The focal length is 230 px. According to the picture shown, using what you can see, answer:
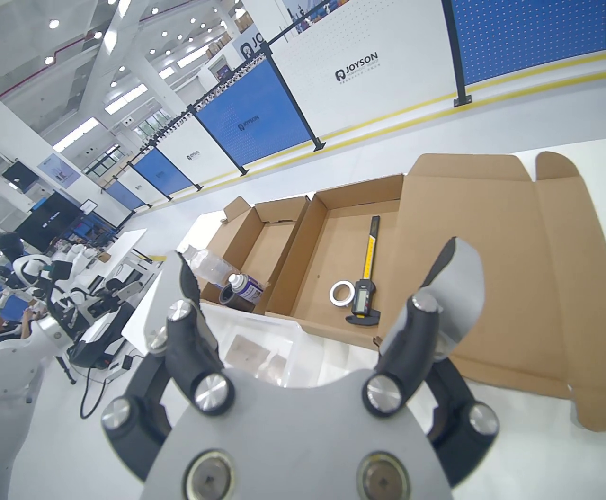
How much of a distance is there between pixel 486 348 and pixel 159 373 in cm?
31.8

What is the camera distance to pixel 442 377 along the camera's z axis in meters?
0.075

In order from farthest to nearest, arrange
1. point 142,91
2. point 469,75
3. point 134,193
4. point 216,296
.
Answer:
point 134,193 → point 142,91 → point 469,75 → point 216,296

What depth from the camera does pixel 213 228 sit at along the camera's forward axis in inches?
36.93

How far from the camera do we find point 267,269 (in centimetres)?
59.1

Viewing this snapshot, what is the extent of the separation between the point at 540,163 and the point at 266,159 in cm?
327.4

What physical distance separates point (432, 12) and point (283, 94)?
1465mm

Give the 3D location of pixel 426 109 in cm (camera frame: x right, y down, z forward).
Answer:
(111.7, -117.7, 201.1)

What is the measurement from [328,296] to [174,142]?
442.1 cm

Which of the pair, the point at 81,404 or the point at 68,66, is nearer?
the point at 81,404

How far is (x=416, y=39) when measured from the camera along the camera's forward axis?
1664mm

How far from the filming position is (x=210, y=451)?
0.154 feet

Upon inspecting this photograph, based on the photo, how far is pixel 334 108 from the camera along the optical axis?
235.4cm

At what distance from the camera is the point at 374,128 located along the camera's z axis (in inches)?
90.38

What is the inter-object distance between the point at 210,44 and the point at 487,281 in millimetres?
4749

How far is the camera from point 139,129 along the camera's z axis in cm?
494.5

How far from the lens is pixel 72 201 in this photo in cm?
473.8

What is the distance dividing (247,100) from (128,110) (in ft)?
13.637

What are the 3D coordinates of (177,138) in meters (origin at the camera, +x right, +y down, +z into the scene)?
(-2.098, -1.673, 3.691)

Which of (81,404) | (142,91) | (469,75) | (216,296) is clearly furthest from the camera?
(142,91)

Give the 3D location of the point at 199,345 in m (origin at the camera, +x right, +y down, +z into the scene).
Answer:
(-0.035, 0.035, 0.074)

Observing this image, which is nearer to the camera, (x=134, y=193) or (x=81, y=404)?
(x=81, y=404)

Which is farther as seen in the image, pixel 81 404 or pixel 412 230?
pixel 81 404
